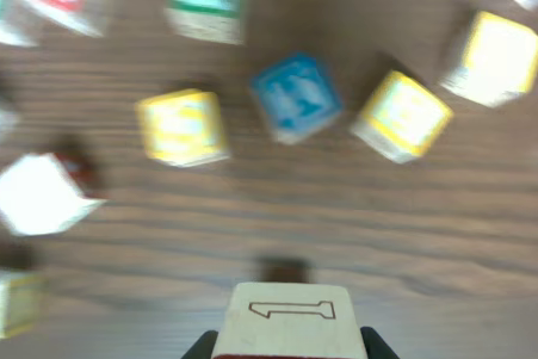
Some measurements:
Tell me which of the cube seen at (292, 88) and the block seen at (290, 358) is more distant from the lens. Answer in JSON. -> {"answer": "cube"}
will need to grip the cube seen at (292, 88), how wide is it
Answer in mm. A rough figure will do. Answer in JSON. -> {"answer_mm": 36}
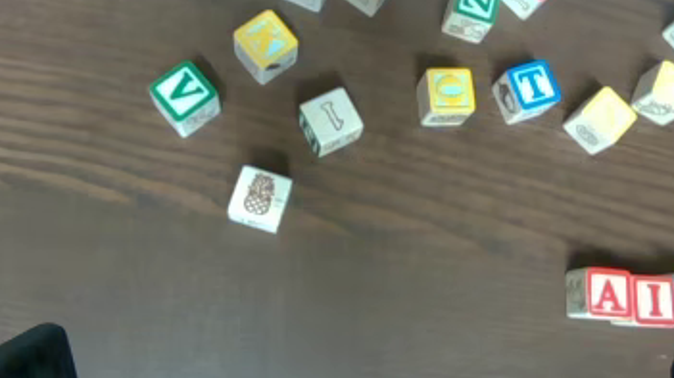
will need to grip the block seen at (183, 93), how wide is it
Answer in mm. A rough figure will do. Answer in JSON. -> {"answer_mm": 33}
